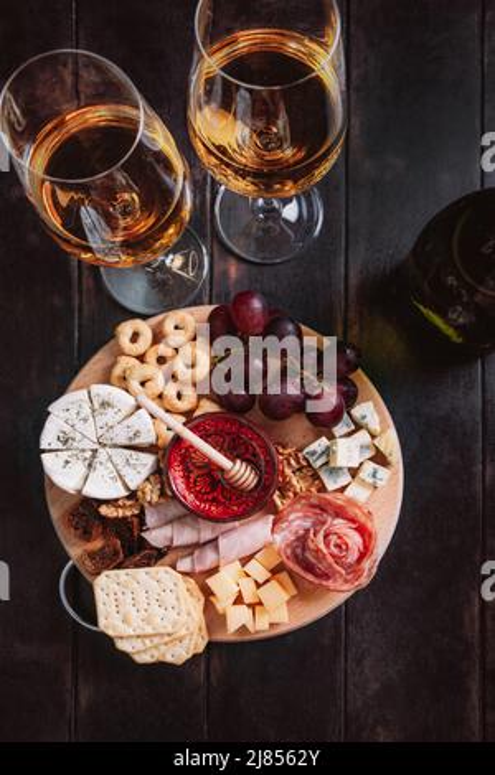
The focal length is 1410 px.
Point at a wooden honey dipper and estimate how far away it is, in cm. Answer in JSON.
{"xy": [228, 465], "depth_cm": 96.5}
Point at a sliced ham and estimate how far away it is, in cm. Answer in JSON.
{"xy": [230, 544], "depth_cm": 99.7}
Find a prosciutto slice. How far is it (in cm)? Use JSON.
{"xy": [327, 541], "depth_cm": 95.8}
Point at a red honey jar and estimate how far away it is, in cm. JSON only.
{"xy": [212, 479], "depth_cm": 100.1}
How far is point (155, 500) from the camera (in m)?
0.999
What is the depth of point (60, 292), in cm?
107.9
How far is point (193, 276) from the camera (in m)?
1.061
